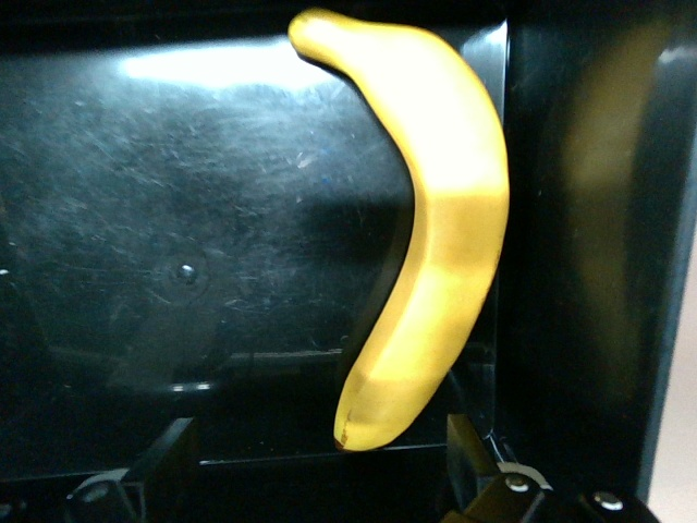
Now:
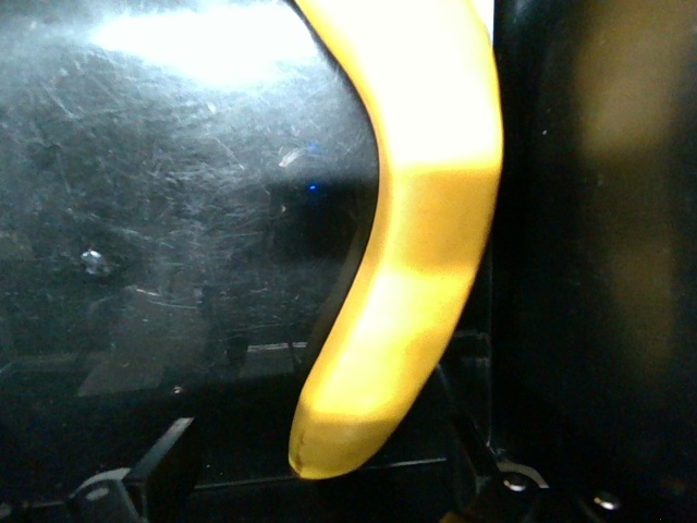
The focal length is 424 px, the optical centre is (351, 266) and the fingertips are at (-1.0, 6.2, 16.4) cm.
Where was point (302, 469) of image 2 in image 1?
[346, 440]
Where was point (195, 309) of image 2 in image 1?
[263, 314]
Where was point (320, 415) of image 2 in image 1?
[375, 385]
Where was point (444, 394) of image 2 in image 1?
[455, 392]
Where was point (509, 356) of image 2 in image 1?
[510, 360]
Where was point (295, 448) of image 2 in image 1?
[343, 420]
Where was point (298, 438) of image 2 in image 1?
[347, 412]
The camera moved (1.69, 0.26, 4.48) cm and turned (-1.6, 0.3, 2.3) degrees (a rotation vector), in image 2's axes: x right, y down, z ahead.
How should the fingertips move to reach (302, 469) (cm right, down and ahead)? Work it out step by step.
Match in image 1: (346, 440)
Lens distortion: small
Without the rotation = (346, 440) rotated by (1.6, -0.3, -2.3) degrees = (351, 426)
Disparity in x = 351 - 302 = 49 px
Pixels from centre = 351 - 351 = 0 px
Depth = (focal length · move right - pixels from centre · move ahead) / disparity = (424 · 1.69 - 0 · 4.48) / 49 = (716.56 - 0) / 49 = 716.56 / 49 = 14.6 cm
Right of the camera = (x - centre x) · depth / focal length = (302 - 351) · 14.6 / 424 = -1.7 cm
Down from the camera = (y - centre y) · depth / focal length = (469 - 266) · 14.6 / 424 = 7.0 cm
From the fingertips = (right, down, depth) - fingertips = (-1.7, 7.0, 14.6) - (-1.0, 6.2, 16.4) = (-0.7, 0.8, -1.8) cm
Would closing now pinch that exact spot? yes
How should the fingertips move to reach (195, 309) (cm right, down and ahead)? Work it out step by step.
Match in image 1: (263, 314)
Lens distortion: small
Without the rotation = (263, 314) rotated by (1.6, -0.3, -2.3) degrees = (263, 306)
Disparity in x = 263 - 195 = 68 px
Pixels from centre = 263 - 351 = -88 px
Depth = (focal length · move right - pixels from centre · move ahead) / disparity = (424 · 1.69 - (-88) · 4.48) / 68 = (716.56 - (-394.24)) / 68 = 1110.8 / 68 = 16.3 cm
Right of the camera = (x - centre x) · depth / focal length = (195 - 351) · 16.3 / 424 = -6.0 cm
Down from the camera = (y - centre y) · depth / focal length = (309 - 266) · 16.3 / 424 = 1.7 cm
From the fingertips = (right, down, depth) - fingertips = (-6.0, 1.7, 16.3) - (-1.0, 6.2, 16.4) = (-5.0, -4.5, -0.1) cm
Would closing now pinch that exact spot? no
